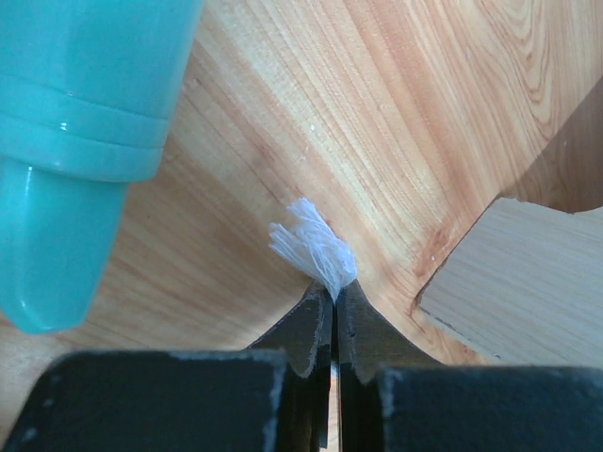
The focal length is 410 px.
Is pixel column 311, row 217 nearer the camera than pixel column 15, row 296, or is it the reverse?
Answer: pixel column 15, row 296
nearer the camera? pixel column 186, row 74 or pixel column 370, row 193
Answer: pixel column 186, row 74
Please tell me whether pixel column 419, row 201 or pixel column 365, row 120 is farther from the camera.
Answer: pixel column 419, row 201
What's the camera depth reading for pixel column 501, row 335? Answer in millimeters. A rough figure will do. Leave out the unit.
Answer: 157
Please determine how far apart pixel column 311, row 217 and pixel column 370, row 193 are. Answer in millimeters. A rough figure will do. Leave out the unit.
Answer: 28
